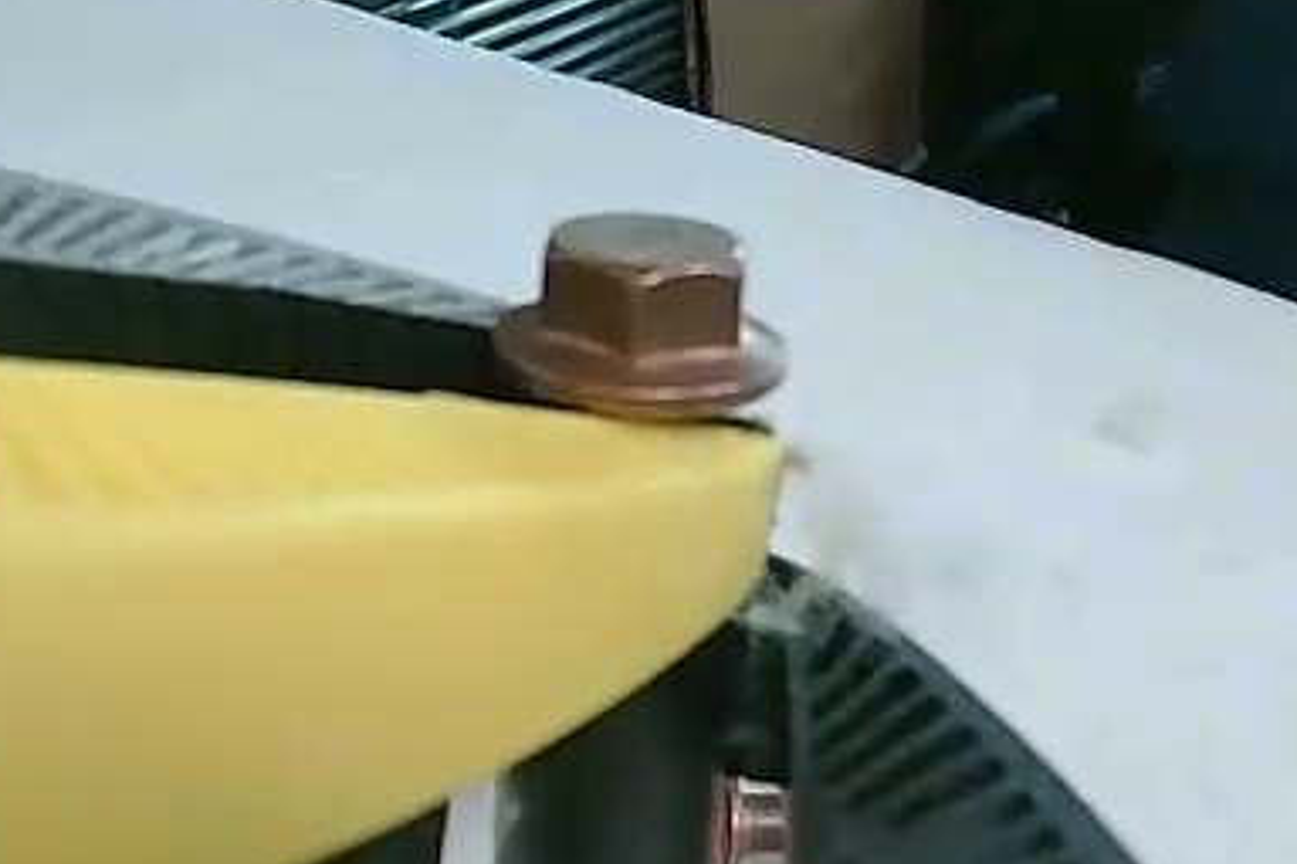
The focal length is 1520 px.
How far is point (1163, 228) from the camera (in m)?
0.52
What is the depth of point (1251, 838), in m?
0.28
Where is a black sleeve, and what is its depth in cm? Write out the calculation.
Location: (607, 835)
Opposite edges: (498, 801), (709, 827)
Span in the image = √((709 − 498)² + (827 − 801)²) = 213 px
Real span ≈ 1.8 cm
Depth = focal length × real span ÷ span in the image = 1520 × 1.8 ÷ 213 = 12.8 cm
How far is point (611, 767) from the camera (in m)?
0.12
